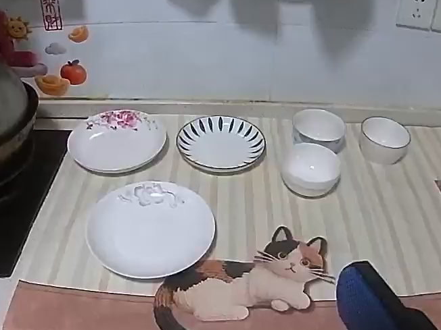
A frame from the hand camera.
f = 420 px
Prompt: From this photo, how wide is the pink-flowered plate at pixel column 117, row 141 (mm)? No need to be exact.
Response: 205

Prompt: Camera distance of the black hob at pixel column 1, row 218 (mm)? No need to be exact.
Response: 696

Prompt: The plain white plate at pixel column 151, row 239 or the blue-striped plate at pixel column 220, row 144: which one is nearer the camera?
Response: plain white plate

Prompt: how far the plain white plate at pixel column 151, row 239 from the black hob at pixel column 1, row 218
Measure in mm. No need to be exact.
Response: 275

